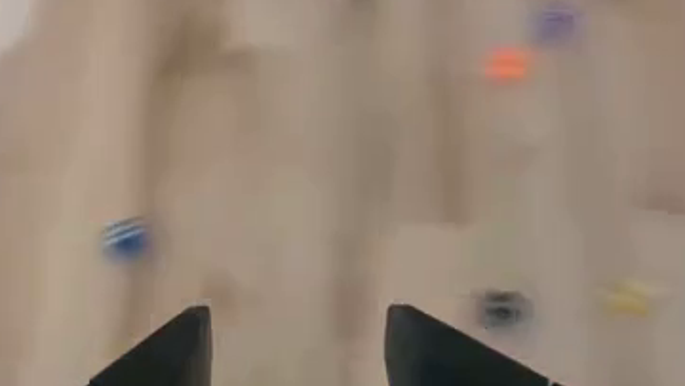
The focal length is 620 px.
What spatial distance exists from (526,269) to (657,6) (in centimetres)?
19.1

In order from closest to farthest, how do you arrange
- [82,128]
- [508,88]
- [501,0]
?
[82,128], [508,88], [501,0]

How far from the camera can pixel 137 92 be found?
35.4cm

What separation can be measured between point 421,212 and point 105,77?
0.201 metres

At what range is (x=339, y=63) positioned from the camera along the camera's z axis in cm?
37.0

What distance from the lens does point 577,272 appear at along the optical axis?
32.1 centimetres

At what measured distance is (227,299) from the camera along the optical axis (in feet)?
0.998

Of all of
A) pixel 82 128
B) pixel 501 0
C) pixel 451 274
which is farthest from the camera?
pixel 501 0

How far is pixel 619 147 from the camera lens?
1.163ft

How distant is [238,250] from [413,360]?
23.1cm

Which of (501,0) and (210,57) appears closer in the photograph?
(210,57)

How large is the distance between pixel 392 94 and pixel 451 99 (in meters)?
0.033

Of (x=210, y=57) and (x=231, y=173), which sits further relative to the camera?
(x=210, y=57)

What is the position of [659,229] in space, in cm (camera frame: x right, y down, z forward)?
(15.6, 1.9, 33.4)

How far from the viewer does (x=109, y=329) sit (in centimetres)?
29.3

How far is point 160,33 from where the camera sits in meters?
0.374

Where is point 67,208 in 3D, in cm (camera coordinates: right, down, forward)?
(-15.1, 0.8, 32.0)

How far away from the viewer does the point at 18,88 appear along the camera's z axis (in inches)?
13.81

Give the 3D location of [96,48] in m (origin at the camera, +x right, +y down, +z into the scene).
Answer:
(-0.153, -0.090, 0.366)

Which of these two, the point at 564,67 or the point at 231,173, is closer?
the point at 231,173

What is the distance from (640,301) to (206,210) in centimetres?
21.8

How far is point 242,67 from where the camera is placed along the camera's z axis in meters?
0.365

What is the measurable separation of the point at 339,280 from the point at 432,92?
0.125m
